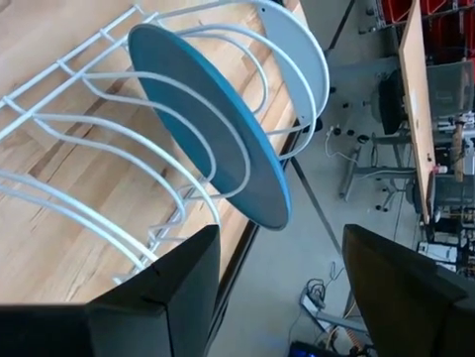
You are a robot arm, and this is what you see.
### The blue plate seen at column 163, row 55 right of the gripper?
No.

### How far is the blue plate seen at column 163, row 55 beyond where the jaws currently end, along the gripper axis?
20.9 cm along the approach axis.

